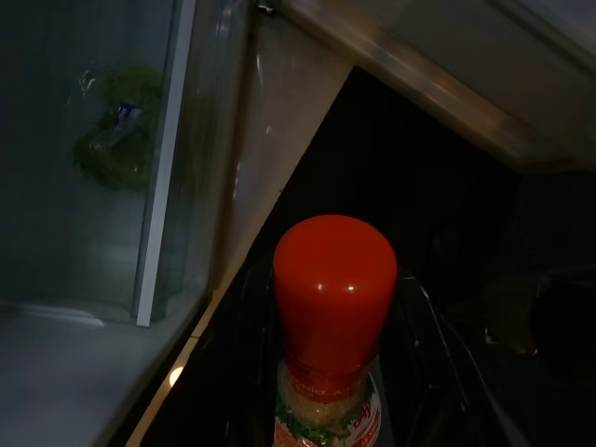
As for the red cap seen at [334, 290] and the point at [169, 167], the farther away is the point at [169, 167].
The photo places the point at [222, 221] at a depth of 24 inches.
Looking at the point at [251, 151] and the point at [338, 247], the one further back is the point at [251, 151].
From where the picture was taken, the point at [416, 264] is about 25 inches away.
In camera coordinates, the point at [338, 406] has a depth of 4 inches.
